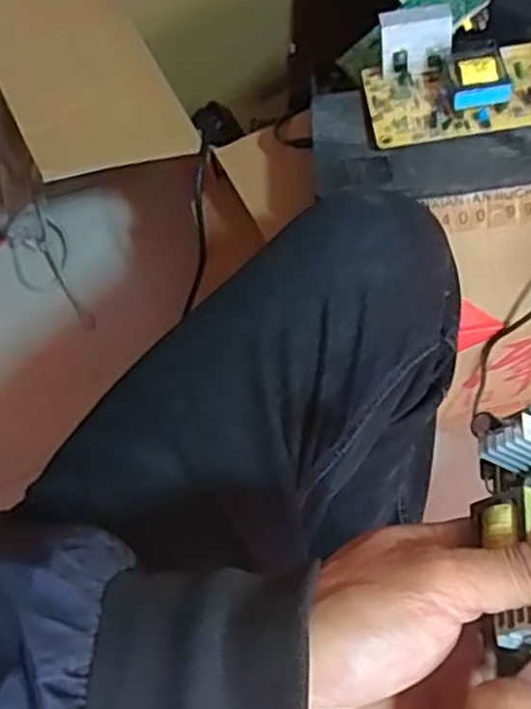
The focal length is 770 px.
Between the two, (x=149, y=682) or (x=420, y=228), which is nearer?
(x=149, y=682)

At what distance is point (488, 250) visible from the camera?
1.911ft

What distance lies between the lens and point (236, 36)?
0.957 metres

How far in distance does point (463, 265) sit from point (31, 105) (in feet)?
1.297

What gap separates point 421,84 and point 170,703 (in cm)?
50.4

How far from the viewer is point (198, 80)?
979 millimetres

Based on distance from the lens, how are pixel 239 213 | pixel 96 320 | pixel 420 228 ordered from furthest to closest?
pixel 96 320 → pixel 239 213 → pixel 420 228

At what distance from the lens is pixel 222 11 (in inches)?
36.12

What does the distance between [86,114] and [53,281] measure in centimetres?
36.9

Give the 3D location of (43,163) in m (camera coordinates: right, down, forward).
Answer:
(-0.177, -0.154, 0.663)

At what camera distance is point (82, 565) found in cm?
26.7

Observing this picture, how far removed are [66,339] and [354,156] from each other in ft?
1.737

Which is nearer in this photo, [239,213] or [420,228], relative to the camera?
[420,228]

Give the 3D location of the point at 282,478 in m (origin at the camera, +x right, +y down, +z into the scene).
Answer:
(0.012, 0.074, 0.457)

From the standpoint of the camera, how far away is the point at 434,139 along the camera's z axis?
22.66 inches

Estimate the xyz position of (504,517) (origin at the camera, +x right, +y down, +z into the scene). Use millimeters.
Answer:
(92, 63, 284)

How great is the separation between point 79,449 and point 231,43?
660 mm

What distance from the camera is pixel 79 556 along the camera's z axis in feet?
0.883

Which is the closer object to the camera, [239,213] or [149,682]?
[149,682]

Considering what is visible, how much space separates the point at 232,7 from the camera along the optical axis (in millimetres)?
919

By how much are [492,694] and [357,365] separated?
259mm

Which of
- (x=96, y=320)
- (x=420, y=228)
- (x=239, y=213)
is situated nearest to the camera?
(x=420, y=228)

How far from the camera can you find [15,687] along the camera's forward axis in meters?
0.244
